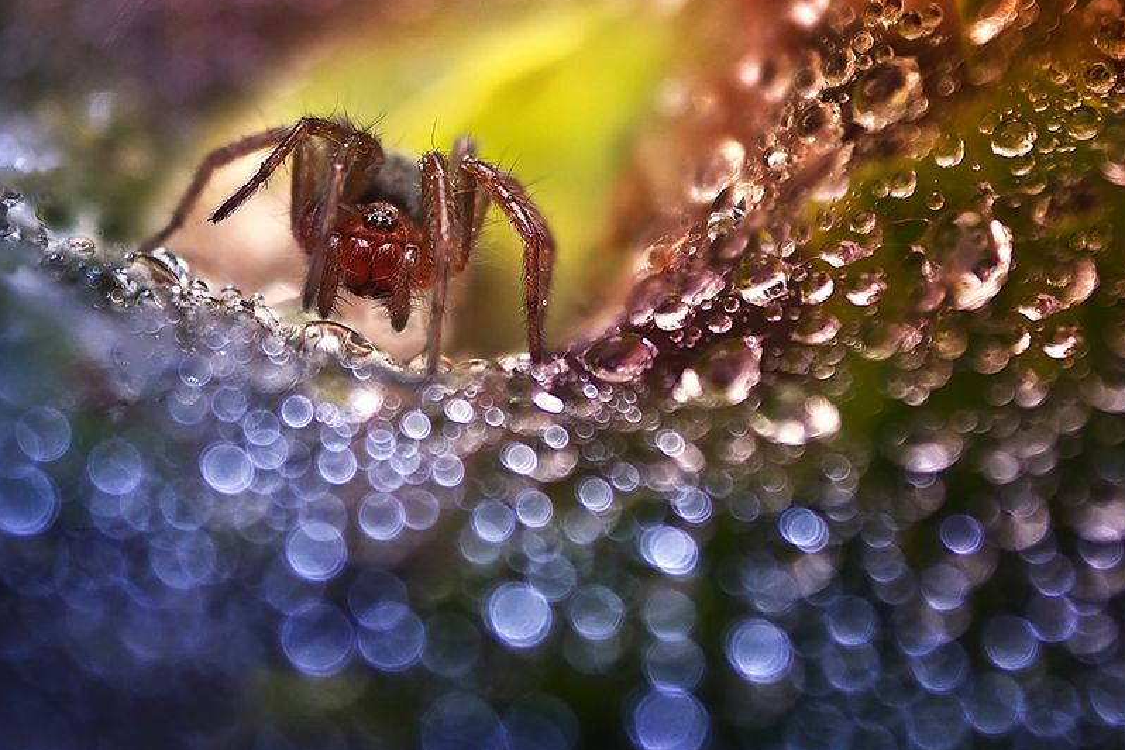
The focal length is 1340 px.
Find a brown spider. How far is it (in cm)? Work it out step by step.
Pixel: (384, 217)
Edge pixels: (200, 162), (550, 268)
Size in pixels = sqrt((550 - 200)**2 + (268 - 162)**2) = 366 px
Real size ~ 1.1 cm
Distance = focal length * real size / size in pixels = 1340 * 1.1 / 366 = 4.0 cm
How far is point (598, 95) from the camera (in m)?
0.039
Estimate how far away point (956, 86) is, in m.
0.027
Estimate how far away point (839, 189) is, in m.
0.027
